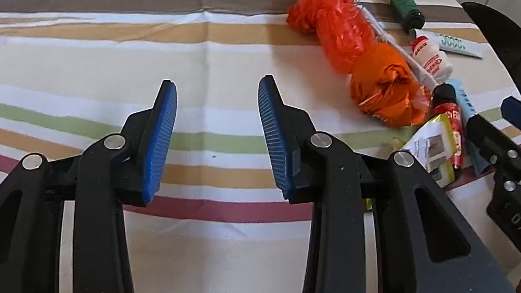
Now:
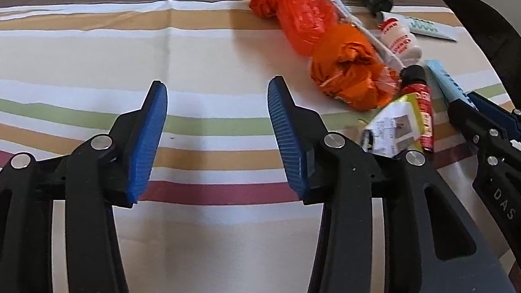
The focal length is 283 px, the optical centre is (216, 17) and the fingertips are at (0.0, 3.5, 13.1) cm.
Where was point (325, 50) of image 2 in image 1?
[366, 70]
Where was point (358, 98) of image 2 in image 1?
[395, 117]
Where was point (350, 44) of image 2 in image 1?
[391, 65]
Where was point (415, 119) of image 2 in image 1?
[448, 139]
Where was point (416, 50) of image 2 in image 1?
[448, 69]
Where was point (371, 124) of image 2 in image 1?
[409, 144]
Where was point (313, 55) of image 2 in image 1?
[352, 74]
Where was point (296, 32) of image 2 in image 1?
[337, 50]
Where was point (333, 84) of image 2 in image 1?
[372, 103]
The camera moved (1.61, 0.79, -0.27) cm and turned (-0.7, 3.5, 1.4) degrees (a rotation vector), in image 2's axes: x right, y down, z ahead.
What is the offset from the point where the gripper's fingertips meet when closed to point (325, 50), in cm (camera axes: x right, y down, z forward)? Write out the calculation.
In image 1: (366, 70)
Lens distortion: too large to triangulate
Depth by eye: about 15.3 cm
Right of the camera: about 6.3 cm
Down from the camera: about 1.9 cm
From the fingertips = (right, down, depth) - fingertips = (6.3, 1.9, 15.3) - (0.0, 3.5, 13.1) = (6.3, -1.6, 2.2) cm
Would the fingertips close on that exact spot? no
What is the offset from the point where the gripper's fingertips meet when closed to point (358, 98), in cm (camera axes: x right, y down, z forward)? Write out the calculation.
In image 1: (395, 117)
Lens distortion: too large to triangulate
Depth by eye: about 14.5 cm
Right of the camera: about 8.3 cm
Down from the camera: about 4.7 cm
From the fingertips = (right, down, depth) - fingertips = (8.3, 4.7, 14.5) - (0.0, 3.5, 13.1) = (8.3, 1.2, 1.4) cm
Would the fingertips close on that exact spot? no
